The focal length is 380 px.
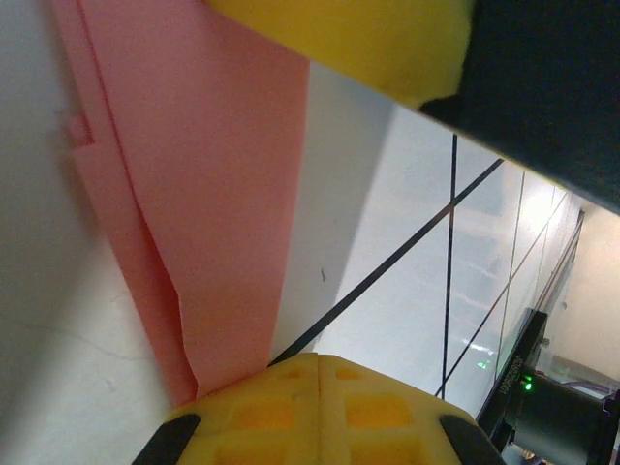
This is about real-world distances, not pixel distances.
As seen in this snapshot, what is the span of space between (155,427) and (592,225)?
619 millimetres

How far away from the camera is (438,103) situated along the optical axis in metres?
0.038

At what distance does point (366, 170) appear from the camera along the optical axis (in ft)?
0.318

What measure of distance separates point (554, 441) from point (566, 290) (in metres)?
0.325

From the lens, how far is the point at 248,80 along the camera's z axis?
63 mm

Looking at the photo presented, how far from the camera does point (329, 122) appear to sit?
3.25 inches

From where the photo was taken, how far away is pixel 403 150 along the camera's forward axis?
10.9 cm

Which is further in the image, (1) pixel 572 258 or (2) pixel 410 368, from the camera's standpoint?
(1) pixel 572 258

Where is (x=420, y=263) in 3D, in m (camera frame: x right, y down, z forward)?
(0.040, 0.010, 0.137)

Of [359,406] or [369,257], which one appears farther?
[369,257]

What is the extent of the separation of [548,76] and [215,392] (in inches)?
2.75

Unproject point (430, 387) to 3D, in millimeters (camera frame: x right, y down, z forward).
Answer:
(58, 72, 180)

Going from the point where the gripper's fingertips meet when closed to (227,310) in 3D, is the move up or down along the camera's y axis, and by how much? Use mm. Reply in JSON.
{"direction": "up", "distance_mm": 20}

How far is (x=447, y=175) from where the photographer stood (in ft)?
0.445

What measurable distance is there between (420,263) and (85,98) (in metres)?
0.116

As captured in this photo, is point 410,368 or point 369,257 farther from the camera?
point 410,368

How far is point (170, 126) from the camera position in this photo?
5.5 cm

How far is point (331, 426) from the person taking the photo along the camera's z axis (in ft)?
0.201

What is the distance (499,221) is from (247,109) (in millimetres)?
179

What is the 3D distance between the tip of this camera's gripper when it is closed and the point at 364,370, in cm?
1.7

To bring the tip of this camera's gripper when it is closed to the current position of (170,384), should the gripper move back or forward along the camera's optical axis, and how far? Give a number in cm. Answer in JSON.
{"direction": "back", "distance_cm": 2.7}

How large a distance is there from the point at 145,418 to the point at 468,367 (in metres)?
0.209

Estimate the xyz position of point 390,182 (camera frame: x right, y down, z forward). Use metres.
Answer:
(0.023, -0.015, 0.108)

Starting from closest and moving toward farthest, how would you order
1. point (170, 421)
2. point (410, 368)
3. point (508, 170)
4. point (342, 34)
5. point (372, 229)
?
point (342, 34) < point (170, 421) < point (372, 229) < point (410, 368) < point (508, 170)

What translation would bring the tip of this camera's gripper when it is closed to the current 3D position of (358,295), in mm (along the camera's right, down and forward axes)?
(13, -17, 16)

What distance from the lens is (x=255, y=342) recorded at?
7.9cm

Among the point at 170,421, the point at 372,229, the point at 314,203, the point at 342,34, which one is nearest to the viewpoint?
the point at 342,34
